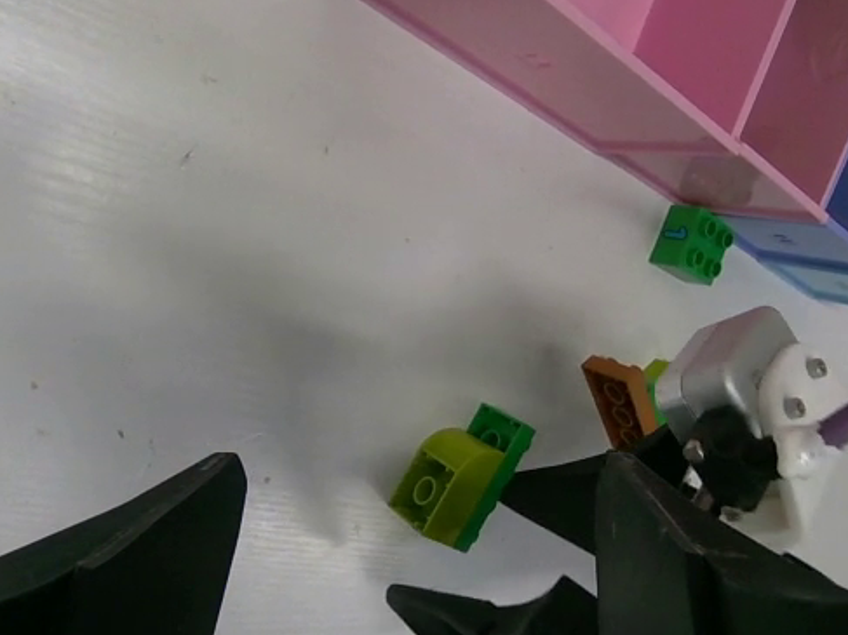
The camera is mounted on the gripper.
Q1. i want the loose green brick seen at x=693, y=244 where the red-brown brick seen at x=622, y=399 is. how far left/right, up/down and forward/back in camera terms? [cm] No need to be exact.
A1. left 4 centimetres, then down 8 centimetres, then forward 0 centimetres

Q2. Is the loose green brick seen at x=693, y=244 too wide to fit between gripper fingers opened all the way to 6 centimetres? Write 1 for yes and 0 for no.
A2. 0

